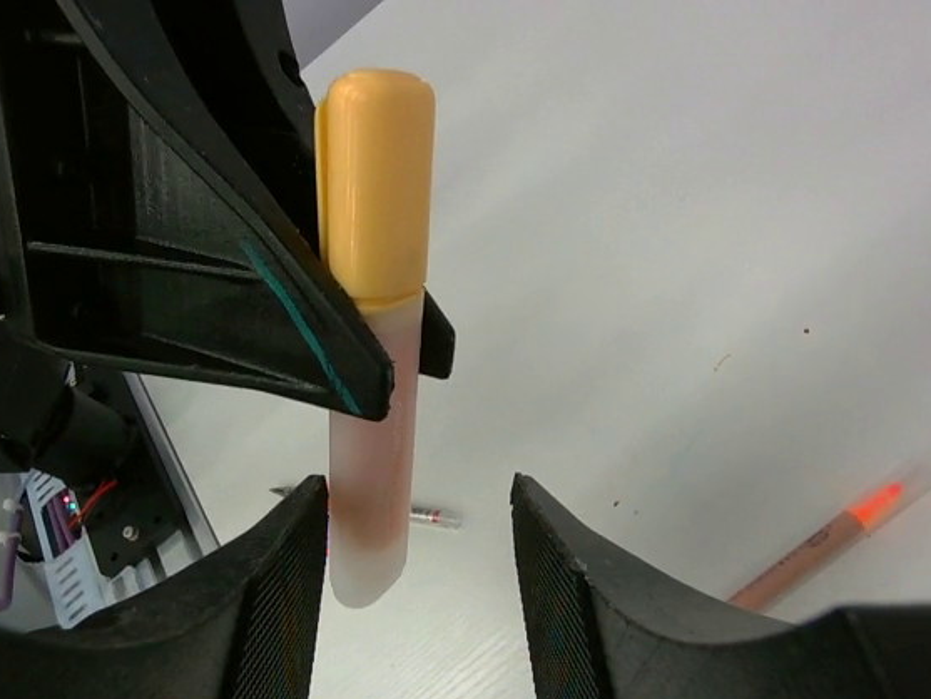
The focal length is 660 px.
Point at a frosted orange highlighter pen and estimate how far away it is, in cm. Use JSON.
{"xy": [375, 116], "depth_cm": 11.1}
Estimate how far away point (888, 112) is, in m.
0.382
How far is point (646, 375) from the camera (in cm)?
36.8
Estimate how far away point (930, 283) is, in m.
0.330
